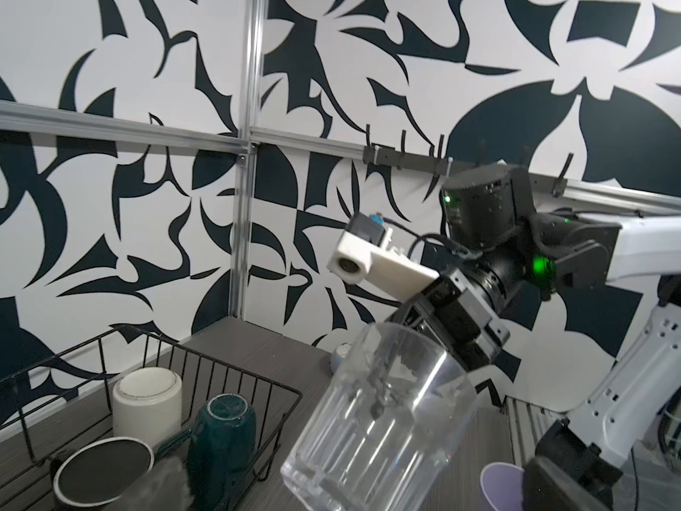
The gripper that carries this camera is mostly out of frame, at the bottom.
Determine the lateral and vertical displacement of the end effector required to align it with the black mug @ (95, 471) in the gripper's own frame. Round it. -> Aligning the claw with the black mug @ (95, 471) in the gripper's frame takes 9in to the left and 8in down.
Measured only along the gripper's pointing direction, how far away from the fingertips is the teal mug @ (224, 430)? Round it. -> Looks like 9in.
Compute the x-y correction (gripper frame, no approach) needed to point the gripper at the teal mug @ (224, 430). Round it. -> The sideways and vertical offset from the gripper's axis to the teal mug @ (224, 430) is 5in to the left and 9in down.
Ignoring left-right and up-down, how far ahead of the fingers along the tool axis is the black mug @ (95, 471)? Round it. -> Still 6in.
